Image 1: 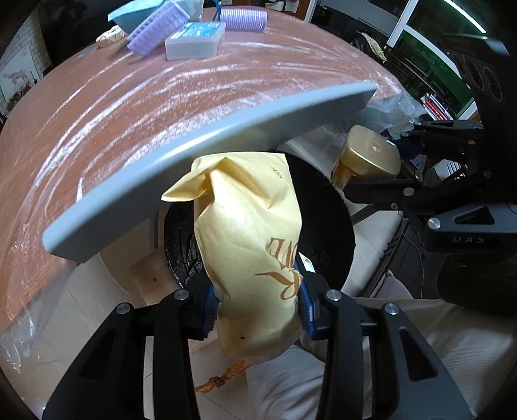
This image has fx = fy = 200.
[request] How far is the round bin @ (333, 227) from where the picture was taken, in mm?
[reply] 266
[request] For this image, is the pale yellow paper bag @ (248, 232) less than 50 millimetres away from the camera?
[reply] no
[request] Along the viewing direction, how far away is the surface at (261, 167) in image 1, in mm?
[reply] 84
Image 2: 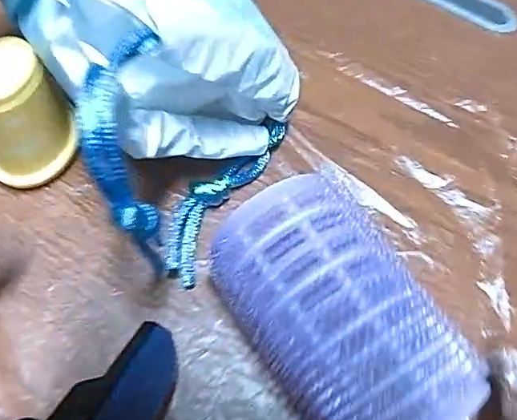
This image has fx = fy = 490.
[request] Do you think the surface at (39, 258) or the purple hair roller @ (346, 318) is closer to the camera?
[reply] purple hair roller @ (346, 318)
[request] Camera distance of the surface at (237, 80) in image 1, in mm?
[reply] 133
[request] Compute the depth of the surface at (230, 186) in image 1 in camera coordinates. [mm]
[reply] 77
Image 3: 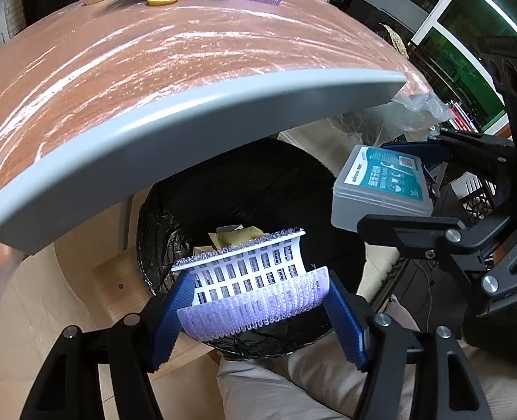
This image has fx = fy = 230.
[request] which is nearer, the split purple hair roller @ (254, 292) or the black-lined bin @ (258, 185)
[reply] split purple hair roller
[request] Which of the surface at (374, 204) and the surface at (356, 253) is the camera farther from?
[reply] surface at (356, 253)
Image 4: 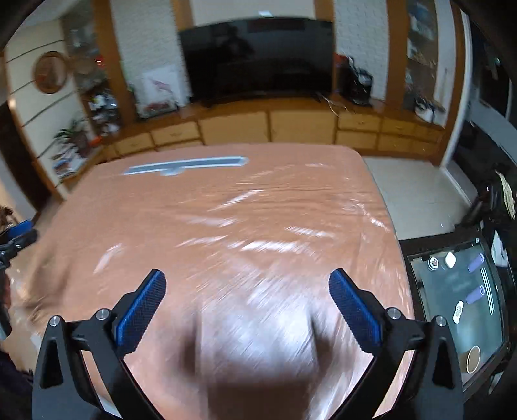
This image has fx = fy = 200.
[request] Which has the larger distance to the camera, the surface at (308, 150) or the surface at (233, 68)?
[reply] surface at (233, 68)
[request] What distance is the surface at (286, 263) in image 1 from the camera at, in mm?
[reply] 84
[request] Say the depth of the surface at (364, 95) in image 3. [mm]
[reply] 132
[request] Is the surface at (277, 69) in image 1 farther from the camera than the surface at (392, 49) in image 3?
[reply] no
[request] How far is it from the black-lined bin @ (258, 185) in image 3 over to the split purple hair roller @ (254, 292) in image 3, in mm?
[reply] 228
